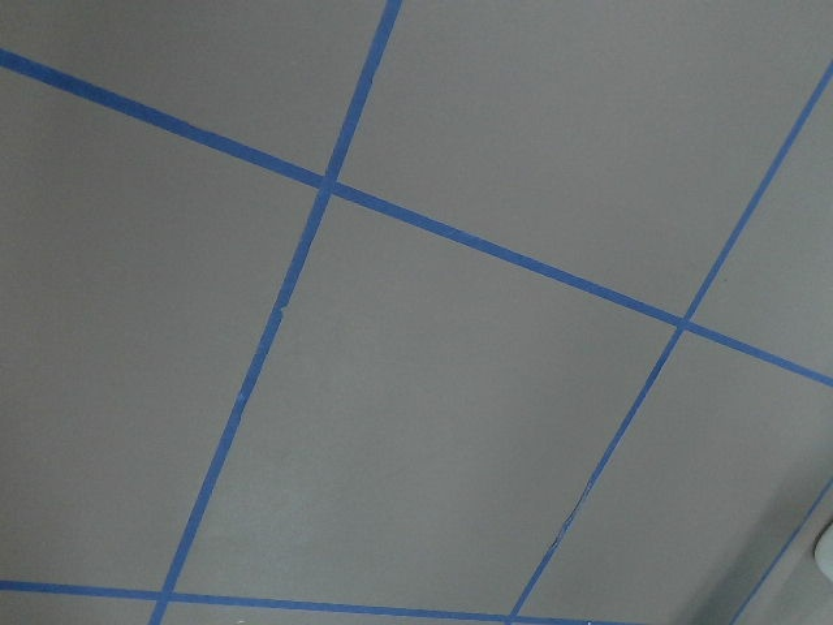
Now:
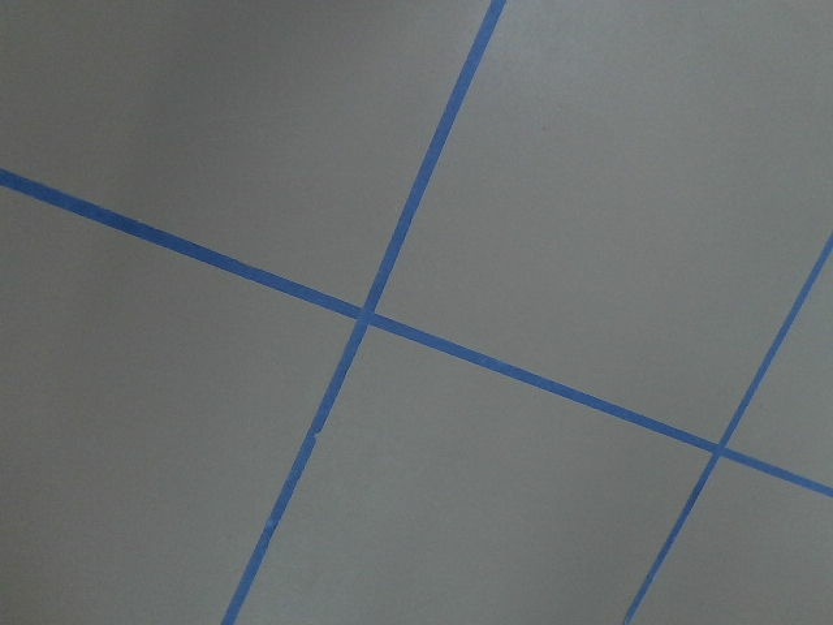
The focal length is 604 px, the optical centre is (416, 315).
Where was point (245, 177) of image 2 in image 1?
[189, 28]
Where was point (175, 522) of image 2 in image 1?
[144, 398]
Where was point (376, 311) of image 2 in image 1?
[339, 180]
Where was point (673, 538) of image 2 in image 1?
[636, 409]
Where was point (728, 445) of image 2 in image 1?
[692, 320]
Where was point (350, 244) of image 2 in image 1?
[308, 105]
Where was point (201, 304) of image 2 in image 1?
[152, 170]
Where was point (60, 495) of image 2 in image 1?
[23, 372]
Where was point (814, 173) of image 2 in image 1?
[795, 35]
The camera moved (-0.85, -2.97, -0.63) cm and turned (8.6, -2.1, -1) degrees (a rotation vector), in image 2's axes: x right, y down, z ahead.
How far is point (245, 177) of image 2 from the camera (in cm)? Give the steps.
Match in image 1: (189, 28)
Lens distortion: small
Corrected for the turn = (189, 28) rotated by (-8.6, 2.1, 1) degrees = (230, 132)
Shift in y = 132 - 177 = -45 px
Pixels from centre = 132 - 315 = -183 px
Depth = (focal length · move down - pixels from centre · move ahead) / shift = (604 · (-2.97) - (-183) · (-0.63)) / (-45) = (-1793.88 - 115.29) / (-45) = -1909.17 / (-45) = 42.4 cm
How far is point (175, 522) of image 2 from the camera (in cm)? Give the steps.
Match in image 1: (144, 398)
Lens distortion: small
Corrected for the turn = (144, 398) rotated by (-8.6, 2.1, 1) degrees = (160, 486)
Shift in y = 486 - 522 = -36 px
Pixels from centre = 486 - 315 = 171 px
Depth = (focal length · move down - pixels from centre · move ahead) / shift = (604 · (-2.97) - 171 · (-0.63)) / (-36) = (-1793.88 - (-107.73)) / (-36) = -1686.15 / (-36) = 46.8 cm
